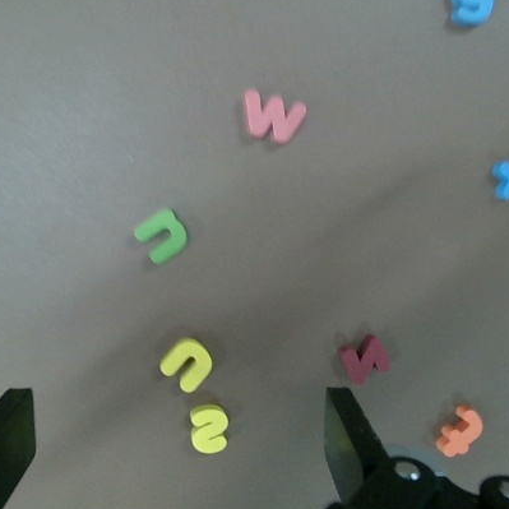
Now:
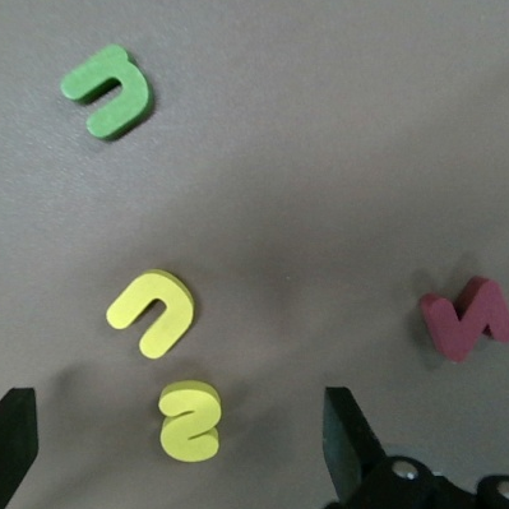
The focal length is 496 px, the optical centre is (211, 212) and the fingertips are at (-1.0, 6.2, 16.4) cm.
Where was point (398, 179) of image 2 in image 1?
[326, 280]
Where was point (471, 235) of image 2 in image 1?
[366, 311]
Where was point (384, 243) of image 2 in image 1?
[318, 317]
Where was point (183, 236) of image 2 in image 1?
[203, 318]
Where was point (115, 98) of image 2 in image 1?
[166, 240]
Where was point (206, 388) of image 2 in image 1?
[218, 408]
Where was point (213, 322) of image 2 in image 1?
[222, 368]
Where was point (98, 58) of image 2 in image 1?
[157, 216]
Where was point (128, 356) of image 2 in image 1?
[171, 392]
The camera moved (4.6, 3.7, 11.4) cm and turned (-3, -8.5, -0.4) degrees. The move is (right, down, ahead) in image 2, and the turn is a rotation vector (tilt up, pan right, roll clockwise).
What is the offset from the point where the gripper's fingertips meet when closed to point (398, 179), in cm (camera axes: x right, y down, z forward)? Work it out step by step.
Match in image 1: (326, 280)
Lens distortion: small
Without the rotation = (326, 280) rotated by (3, 8.5, 0.4) degrees = (406, 257)
Parallax in y = 257 - 179 = 78 px
Pixels from centre = 257 - 212 = 45 px
Depth = (focal length * move down - pixels from centre * move ahead) / parallax = (496 * 3.7 - 45 * 11.4) / 78 = (1835.2 - 513) / 78 = 1322.2 / 78 = 17.0 cm
Right of the camera = (x - centre x) * depth / focal length = (398 - 211) * 17.0 / 496 = 6.4 cm
Down from the camera = (y - centre y) * depth / focal length = (179 - 212) * 17.0 / 496 = -1.1 cm
Offset = (right, down, depth) - fingertips = (6.4, -1.1, 17.0) - (-1.0, 6.2, 16.4) = (7.4, -7.3, 0.6) cm
If I closed now, would that point be between the fingertips? no
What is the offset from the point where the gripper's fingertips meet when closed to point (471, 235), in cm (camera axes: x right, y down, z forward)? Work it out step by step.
Match in image 1: (366, 311)
Lens distortion: small
Without the rotation = (366, 311) rotated by (3, 8.5, 0.4) degrees = (449, 291)
Parallax in y = 291 - 235 = 56 px
Pixels from centre = 291 - 212 = 79 px
Depth = (focal length * move down - pixels from centre * move ahead) / parallax = (496 * 3.7 - 79 * 11.4) / 56 = (1835.2 - 900.6) / 56 = 934.6 / 56 = 16.7 cm
Right of the camera = (x - centre x) * depth / focal length = (471 - 211) * 16.7 / 496 = 8.8 cm
Down from the camera = (y - centre y) * depth / focal length = (235 - 212) * 16.7 / 496 = 0.8 cm
Offset = (right, down, depth) - fingertips = (8.8, 0.8, 16.7) - (-1.0, 6.2, 16.4) = (9.8, -5.4, 0.3) cm
If I closed now, would that point be between the fingertips? no
